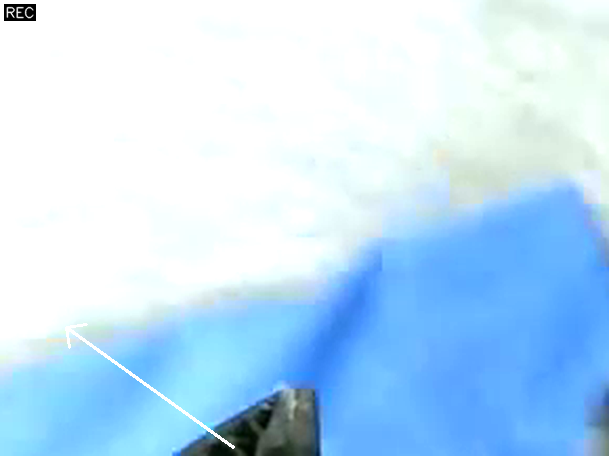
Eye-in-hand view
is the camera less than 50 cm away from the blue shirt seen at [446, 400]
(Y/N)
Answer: Y.
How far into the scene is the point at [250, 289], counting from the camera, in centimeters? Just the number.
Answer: 23.4
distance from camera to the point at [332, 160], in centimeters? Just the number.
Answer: 24.3
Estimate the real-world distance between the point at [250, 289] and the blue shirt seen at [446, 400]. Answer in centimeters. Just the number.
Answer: 5.4
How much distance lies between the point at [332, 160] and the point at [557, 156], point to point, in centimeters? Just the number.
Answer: 5.8
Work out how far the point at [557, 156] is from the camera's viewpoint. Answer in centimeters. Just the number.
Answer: 24.3
